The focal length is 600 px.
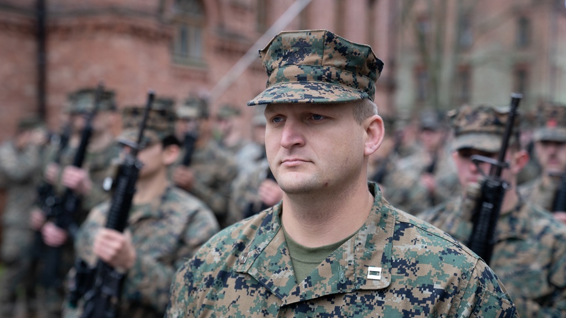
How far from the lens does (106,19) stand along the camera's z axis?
1038 cm

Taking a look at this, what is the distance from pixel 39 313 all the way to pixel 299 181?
6.78m

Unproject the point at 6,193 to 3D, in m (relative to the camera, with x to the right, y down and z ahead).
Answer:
(-4.40, 0.54, 9.47)

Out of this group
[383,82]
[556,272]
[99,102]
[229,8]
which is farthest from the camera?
[383,82]

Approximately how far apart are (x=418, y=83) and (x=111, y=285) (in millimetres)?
36038

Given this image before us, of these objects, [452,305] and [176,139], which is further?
[176,139]

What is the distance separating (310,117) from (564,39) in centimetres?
4232

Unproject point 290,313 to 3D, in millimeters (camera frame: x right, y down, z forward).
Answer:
(26, 504, 1941)

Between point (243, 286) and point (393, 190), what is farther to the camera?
point (393, 190)

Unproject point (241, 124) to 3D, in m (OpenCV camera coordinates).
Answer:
(-1.00, -0.82, 14.31)

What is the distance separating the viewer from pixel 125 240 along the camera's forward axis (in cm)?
318

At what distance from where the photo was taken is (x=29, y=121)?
859 cm

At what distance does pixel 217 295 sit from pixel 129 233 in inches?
63.6

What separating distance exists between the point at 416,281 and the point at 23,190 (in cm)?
713

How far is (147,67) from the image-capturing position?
11.1 m

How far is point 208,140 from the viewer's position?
26.6ft

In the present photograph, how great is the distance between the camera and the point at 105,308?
3.34 metres

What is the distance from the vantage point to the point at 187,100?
8.93m

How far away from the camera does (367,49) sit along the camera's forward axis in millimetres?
2046

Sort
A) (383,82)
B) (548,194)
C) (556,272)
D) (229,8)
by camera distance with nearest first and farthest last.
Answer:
(556,272), (548,194), (229,8), (383,82)

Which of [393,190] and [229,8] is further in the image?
[229,8]

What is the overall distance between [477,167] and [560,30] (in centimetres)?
3913

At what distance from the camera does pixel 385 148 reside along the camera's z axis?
284 inches
